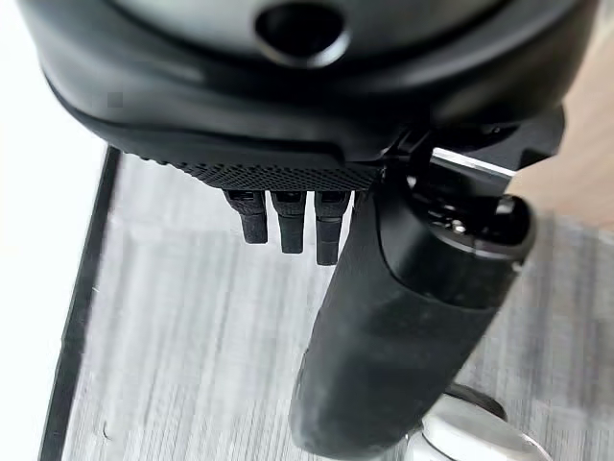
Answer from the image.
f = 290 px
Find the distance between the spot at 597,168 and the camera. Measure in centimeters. 33.0 centimeters
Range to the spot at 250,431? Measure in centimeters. 50.4 centimeters
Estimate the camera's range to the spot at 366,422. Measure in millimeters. 91 millimeters
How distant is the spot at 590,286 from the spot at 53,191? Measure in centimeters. 93.8 centimeters
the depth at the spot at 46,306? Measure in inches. 22.2 inches
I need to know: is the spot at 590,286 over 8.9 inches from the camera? yes
